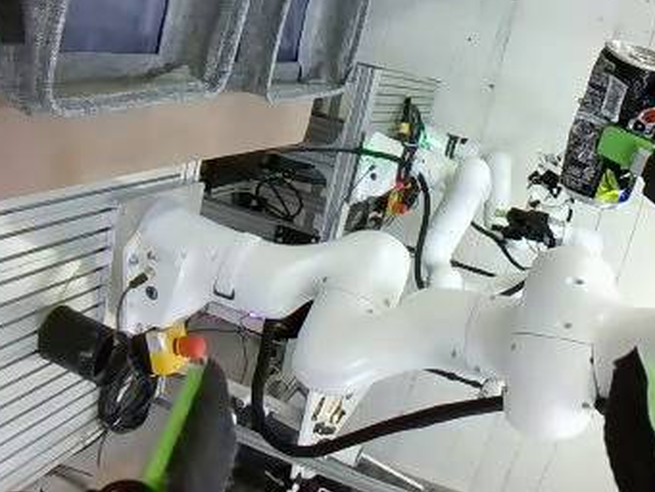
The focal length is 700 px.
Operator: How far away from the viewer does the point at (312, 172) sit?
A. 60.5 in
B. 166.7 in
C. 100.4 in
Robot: C. 100.4 in
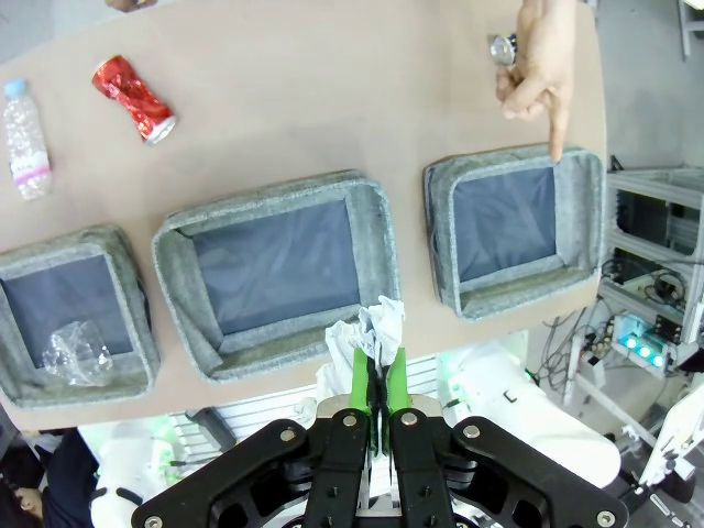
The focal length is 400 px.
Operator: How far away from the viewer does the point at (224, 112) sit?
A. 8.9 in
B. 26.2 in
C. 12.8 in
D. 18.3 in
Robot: D. 18.3 in
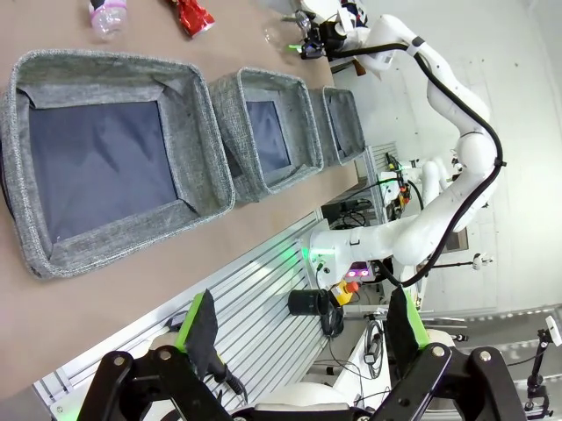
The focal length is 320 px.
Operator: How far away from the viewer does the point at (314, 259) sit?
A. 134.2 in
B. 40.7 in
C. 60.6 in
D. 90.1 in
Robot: B. 40.7 in
